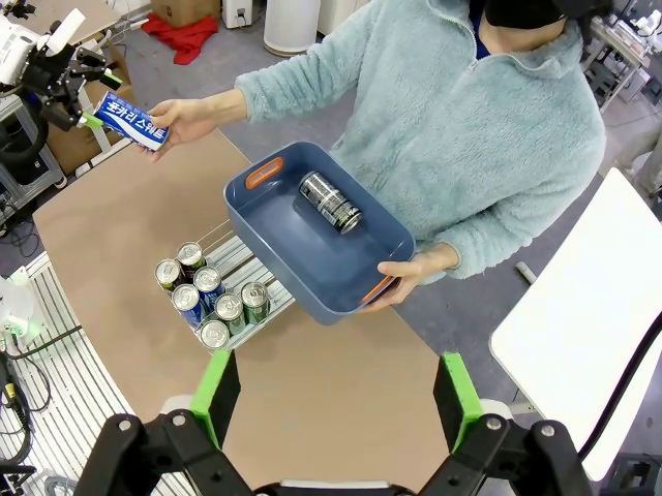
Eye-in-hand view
### Would a robot be mistaken if it reported that the green can at 253,291 appears left of the blue can at 118,114 in the camera image?
yes

### A robot computes the horizontal offset from the green can at 253,291 to the blue can at 118,114 in image pixels, with x increasing rightward. Is that offset negative or positive?
negative

